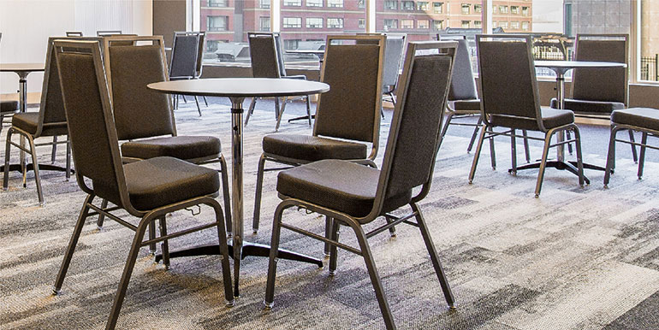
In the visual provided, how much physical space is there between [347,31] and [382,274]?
7231 millimetres

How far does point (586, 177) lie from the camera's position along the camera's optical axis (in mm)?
4379

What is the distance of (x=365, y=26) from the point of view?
9.23 m

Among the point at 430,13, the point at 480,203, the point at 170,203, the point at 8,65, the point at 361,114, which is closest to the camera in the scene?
the point at 170,203

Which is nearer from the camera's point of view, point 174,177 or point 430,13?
point 174,177

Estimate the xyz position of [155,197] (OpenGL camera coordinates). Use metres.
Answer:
(-0.53, -0.10, -2.14)

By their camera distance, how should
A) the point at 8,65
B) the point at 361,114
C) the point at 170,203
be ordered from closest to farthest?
the point at 170,203 → the point at 361,114 → the point at 8,65

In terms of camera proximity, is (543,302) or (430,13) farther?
(430,13)

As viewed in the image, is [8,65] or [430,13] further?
[430,13]

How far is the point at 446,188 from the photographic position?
416 centimetres

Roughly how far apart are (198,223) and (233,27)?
7.95m

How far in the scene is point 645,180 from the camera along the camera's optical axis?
4324 mm

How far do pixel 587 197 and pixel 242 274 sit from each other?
217cm

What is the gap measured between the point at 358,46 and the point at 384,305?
1.51 meters

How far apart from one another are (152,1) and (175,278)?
948 cm

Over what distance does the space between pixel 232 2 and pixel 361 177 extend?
8986mm

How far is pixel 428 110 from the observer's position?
6.88 feet

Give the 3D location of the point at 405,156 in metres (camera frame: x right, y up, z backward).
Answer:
(0.22, 0.03, -2.05)

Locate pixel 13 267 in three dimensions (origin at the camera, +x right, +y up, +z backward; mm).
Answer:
(-1214, -393, -2723)

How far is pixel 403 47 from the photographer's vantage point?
663 centimetres

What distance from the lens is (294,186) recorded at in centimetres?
225

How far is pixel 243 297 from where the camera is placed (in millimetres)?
2426

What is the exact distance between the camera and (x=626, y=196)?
394 cm
